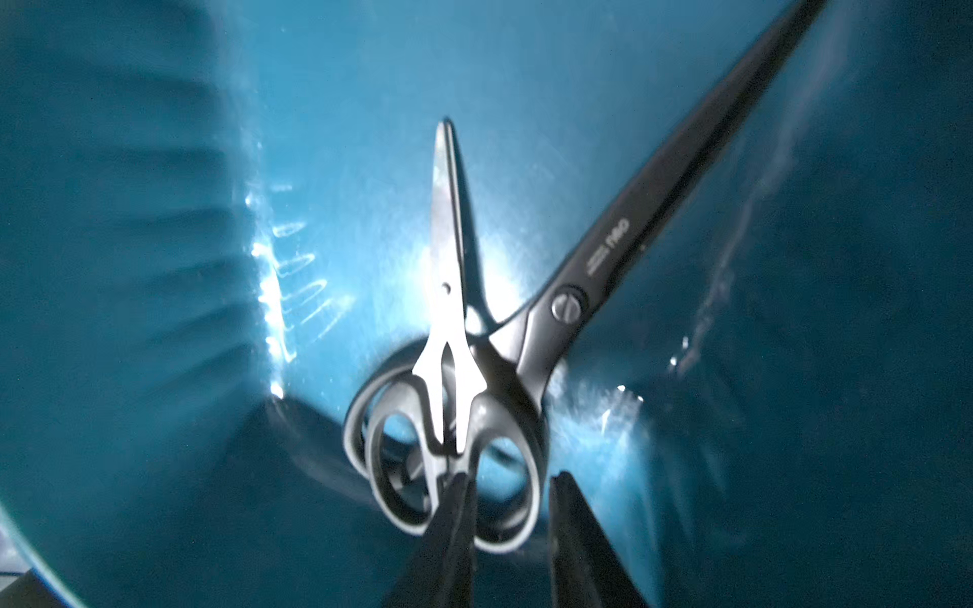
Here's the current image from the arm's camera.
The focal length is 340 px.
### What is the depth gap between the gripper fingertips and the black scissors at column 494, row 378, along the approach direction only?
It's 0.7 in.

### What lateral and vertical jog brings the TCP onto the line toward the black scissors at column 494, row 378?
0.0 in to the right and 0.9 in up in the tool frame.

